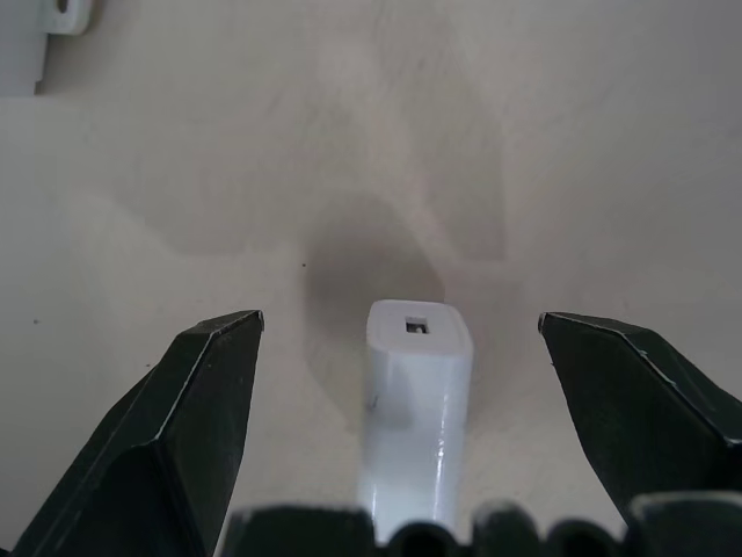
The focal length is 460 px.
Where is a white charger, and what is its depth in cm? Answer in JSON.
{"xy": [415, 407], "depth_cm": 9.2}
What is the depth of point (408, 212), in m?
0.120
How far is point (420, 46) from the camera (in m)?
0.111
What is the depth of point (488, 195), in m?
0.118
